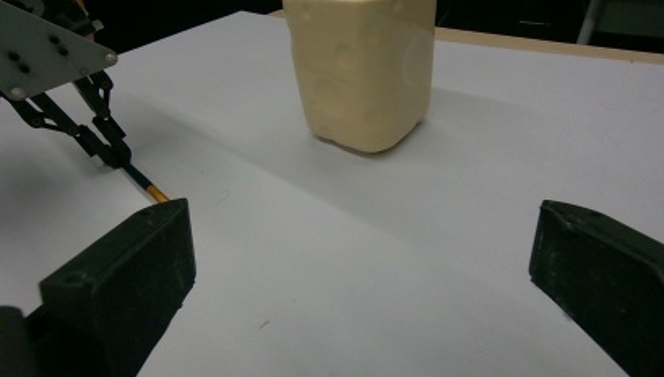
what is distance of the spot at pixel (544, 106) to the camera 11.6 inches
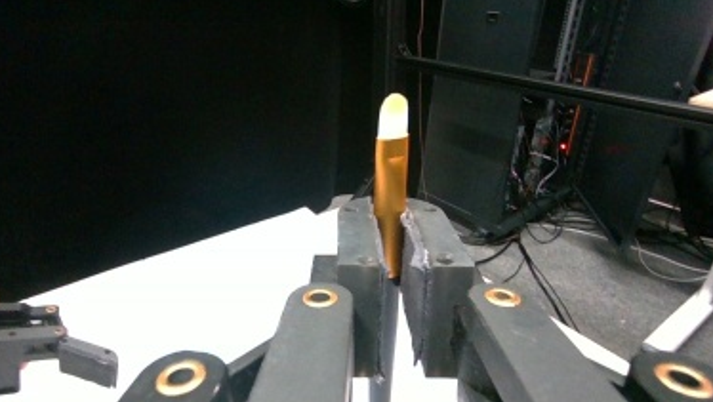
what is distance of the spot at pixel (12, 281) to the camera 41.6 inches
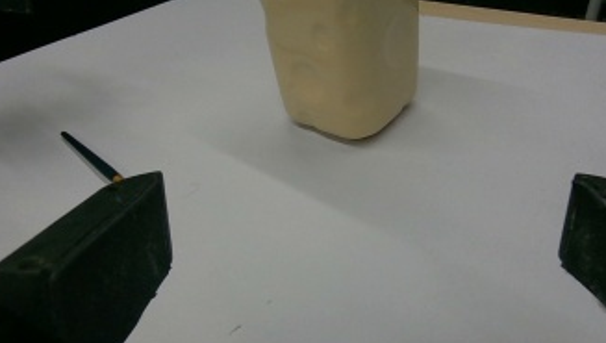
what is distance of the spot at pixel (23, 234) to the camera 10.4 inches
